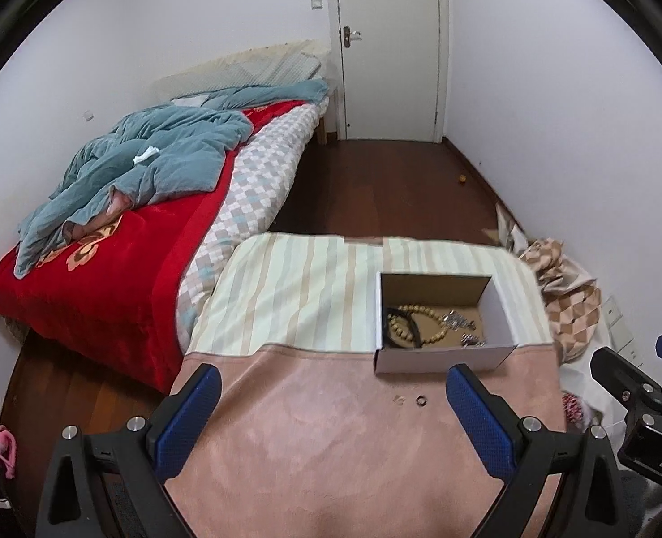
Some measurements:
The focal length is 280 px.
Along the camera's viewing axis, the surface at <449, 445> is 10.2 inches out.
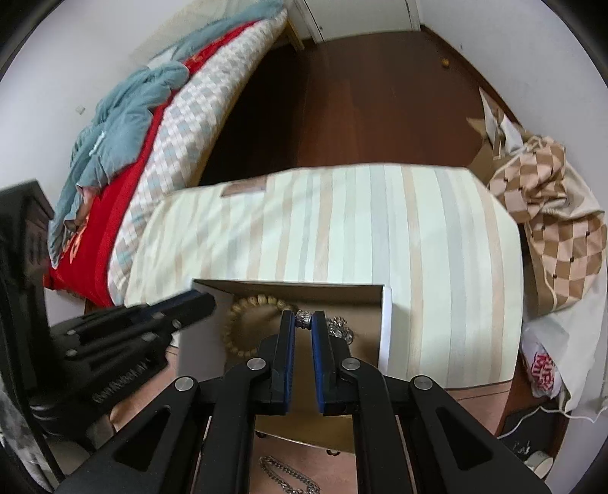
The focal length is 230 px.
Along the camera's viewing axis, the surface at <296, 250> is 10.1 inches out.
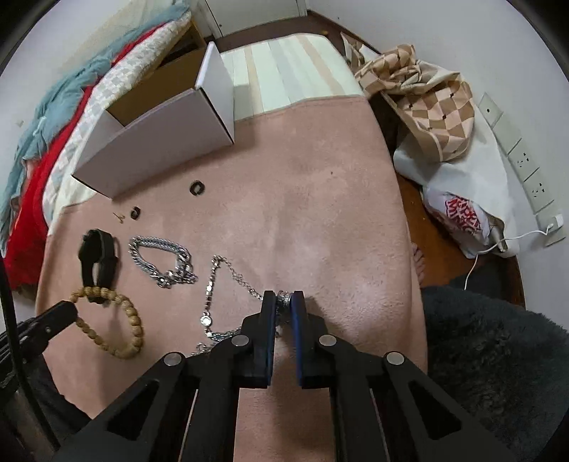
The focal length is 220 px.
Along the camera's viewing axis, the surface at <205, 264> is 6.1 inches out.
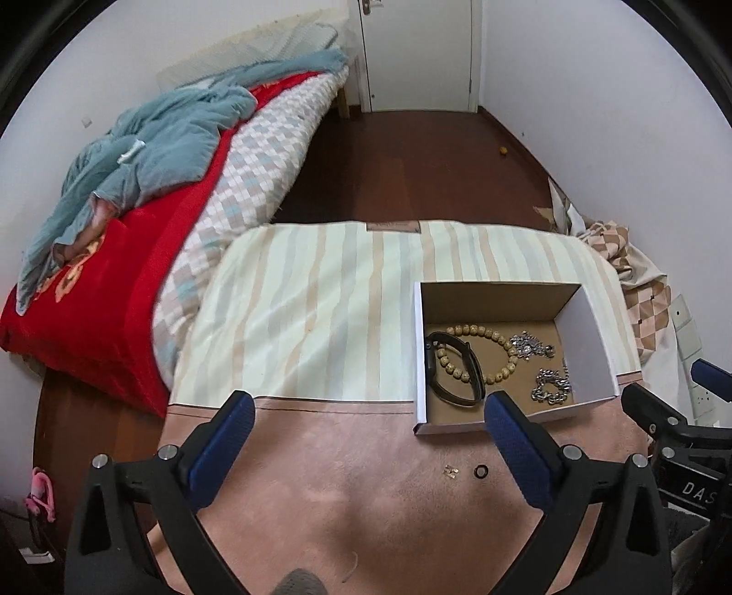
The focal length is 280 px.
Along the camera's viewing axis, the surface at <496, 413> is 3.9 inches out.
